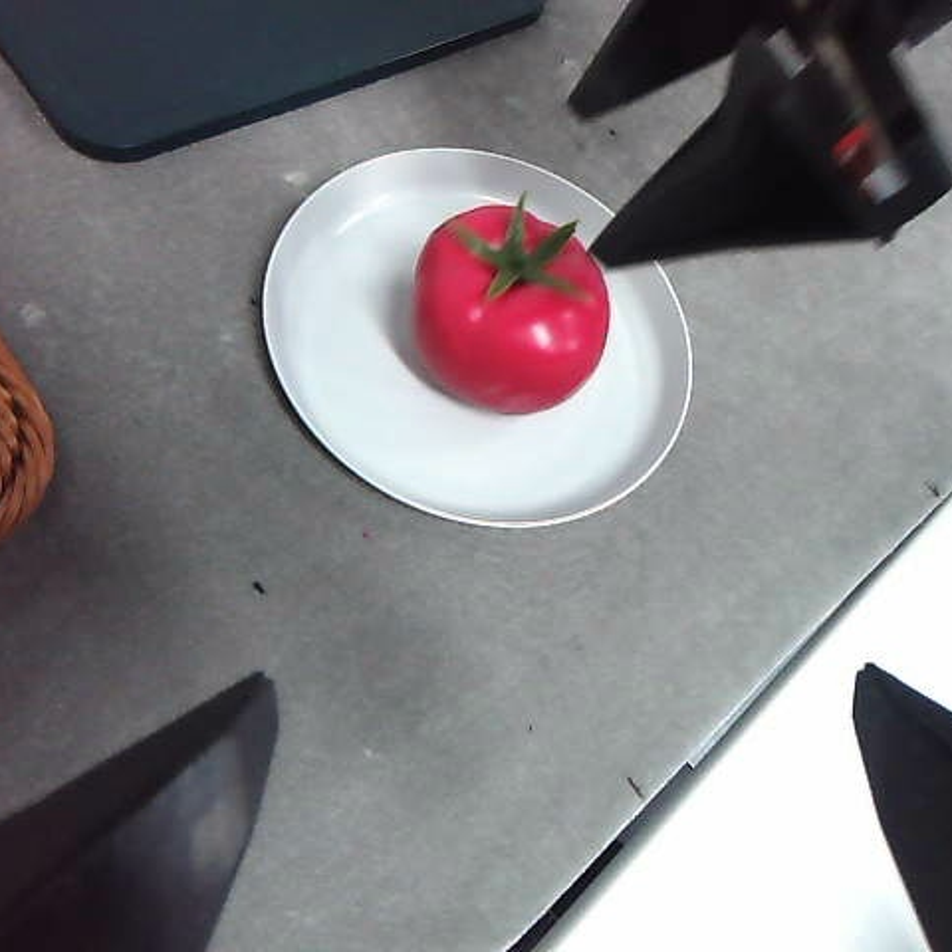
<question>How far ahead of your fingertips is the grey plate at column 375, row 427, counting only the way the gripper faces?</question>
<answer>24.1cm</answer>
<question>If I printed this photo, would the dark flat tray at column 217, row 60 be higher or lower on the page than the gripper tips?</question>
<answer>Higher</answer>
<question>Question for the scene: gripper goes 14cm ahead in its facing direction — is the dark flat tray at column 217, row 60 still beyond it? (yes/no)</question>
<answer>Yes</answer>
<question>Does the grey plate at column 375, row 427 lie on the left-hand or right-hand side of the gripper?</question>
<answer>Left</answer>
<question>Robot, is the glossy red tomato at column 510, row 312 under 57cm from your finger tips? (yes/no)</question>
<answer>Yes</answer>
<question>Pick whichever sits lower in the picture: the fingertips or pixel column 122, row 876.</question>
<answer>Pixel column 122, row 876</answer>
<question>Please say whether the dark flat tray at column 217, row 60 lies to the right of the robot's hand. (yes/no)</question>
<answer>No</answer>
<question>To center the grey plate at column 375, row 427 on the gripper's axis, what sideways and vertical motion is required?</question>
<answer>Left by 7.8cm; down by 3.7cm</answer>
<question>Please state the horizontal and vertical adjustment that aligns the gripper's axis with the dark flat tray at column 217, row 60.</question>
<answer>Left by 15.8cm; up by 10.4cm</answer>
